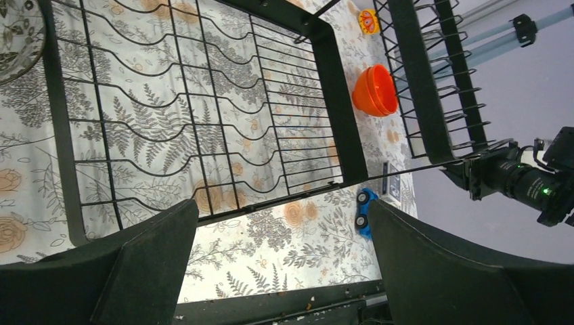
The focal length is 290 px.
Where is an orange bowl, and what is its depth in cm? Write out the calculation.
Location: (365, 104)
Endpoints: (359, 77), (372, 115)
Span in the image = √((372 - 359)² + (115 - 77)²) = 40 px
Real span ≈ 8.7 cm
Depth = focal length · real span / span in the image = 290 · 8.7 / 40 = 63.1 cm
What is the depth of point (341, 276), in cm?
48.8
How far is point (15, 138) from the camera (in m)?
0.228
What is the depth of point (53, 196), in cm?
23.6
